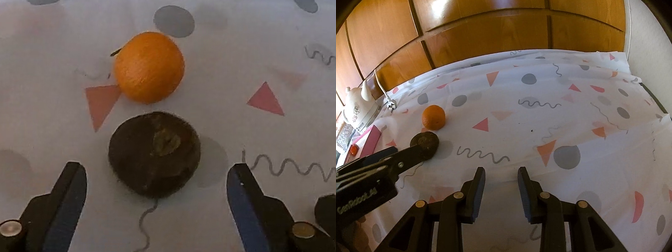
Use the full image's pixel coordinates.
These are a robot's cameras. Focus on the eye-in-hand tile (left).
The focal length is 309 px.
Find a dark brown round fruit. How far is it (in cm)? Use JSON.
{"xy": [155, 161], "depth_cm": 13.2}
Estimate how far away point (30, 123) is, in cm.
15.5
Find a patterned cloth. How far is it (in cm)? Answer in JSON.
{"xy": [308, 48], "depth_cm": 22.6}
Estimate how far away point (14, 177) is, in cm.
13.5
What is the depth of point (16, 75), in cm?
17.1
